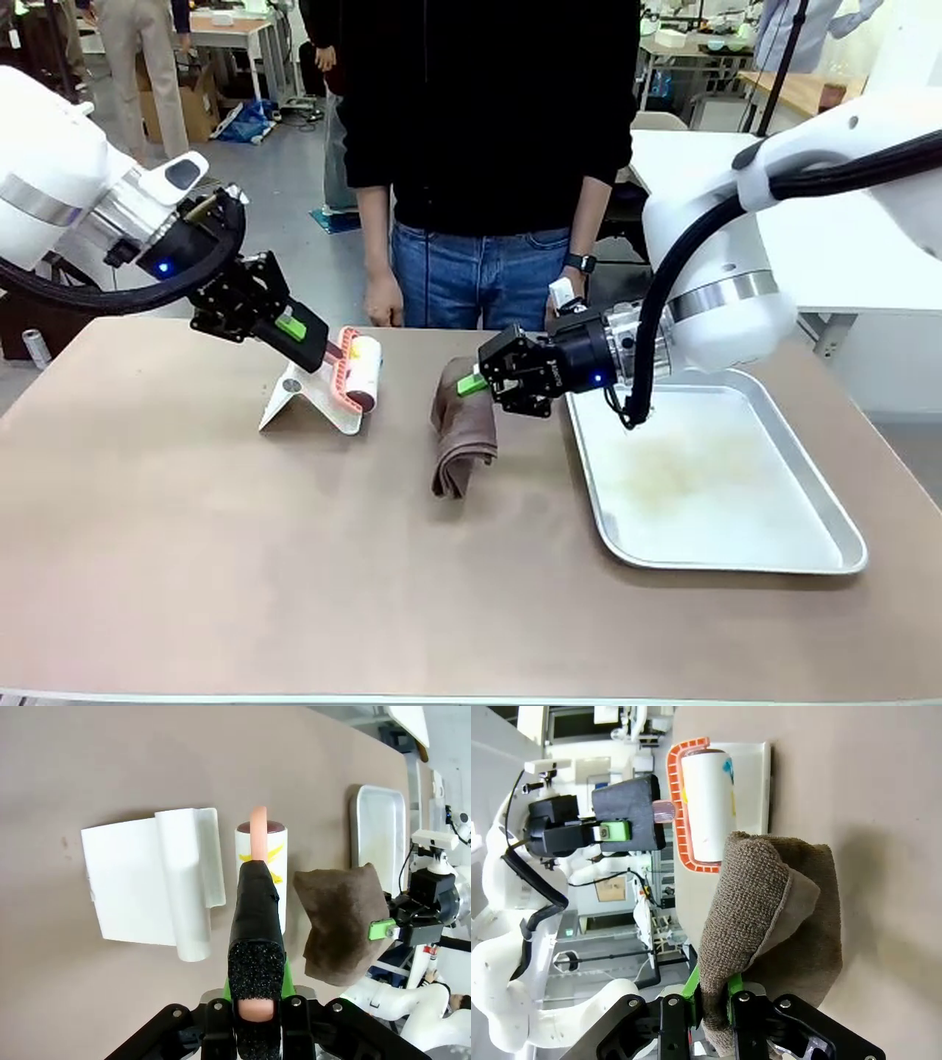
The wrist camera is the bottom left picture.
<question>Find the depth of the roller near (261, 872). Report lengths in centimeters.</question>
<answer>15.0 centimeters</answer>
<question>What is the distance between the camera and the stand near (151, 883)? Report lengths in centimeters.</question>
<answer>19.4 centimeters</answer>
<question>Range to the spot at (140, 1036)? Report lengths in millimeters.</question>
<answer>80 millimeters</answer>
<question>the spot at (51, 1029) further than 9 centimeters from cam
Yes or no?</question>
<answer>yes</answer>
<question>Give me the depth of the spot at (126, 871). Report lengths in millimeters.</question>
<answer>199 millimeters</answer>
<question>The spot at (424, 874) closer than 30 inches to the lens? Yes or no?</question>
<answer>yes</answer>
